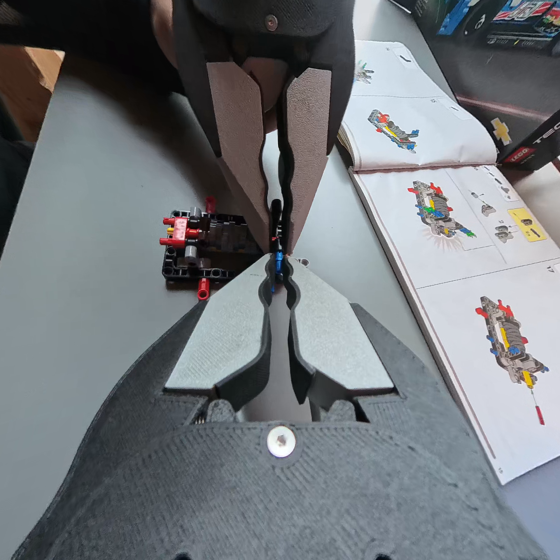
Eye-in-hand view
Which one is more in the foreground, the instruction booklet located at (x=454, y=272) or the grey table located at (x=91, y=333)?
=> The grey table, by the look of it.
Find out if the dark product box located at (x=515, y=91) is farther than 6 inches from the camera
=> Yes
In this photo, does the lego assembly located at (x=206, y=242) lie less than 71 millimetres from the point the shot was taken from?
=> No
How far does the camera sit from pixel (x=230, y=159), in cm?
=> Looks like 12.6 centimetres.
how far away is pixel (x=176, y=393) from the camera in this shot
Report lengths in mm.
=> Somewhere near 64 millimetres.
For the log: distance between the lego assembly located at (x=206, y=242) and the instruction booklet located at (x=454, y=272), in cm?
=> Around 21.2 centimetres, point to point.
